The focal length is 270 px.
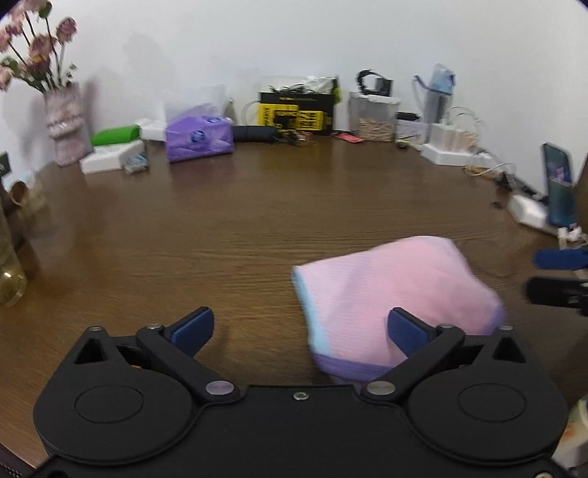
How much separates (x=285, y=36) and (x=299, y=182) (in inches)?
18.31

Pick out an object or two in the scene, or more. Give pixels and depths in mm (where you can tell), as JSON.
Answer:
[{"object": "folded pink garment", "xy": [397, 290]}, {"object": "brown wooden table", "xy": [239, 221], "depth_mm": 311}]

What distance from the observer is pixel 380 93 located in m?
0.594

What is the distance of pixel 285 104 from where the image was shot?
59.9 centimetres

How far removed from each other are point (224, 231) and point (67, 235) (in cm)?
23.5

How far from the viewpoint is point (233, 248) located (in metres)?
0.269

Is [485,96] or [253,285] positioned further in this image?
[485,96]

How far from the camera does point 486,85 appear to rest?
0.611 m

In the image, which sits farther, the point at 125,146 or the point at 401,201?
the point at 125,146

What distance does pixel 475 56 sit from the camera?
56.0cm

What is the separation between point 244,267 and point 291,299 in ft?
0.188

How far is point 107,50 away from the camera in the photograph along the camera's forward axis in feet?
1.587

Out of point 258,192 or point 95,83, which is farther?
point 95,83

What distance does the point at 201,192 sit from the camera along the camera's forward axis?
0.371 m

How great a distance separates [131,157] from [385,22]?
0.718 meters

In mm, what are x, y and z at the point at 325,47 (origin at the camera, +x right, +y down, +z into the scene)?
(64, -510, 579)

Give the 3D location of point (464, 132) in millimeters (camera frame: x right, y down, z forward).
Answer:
(389, -265, 531)

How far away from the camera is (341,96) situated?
25.98 inches
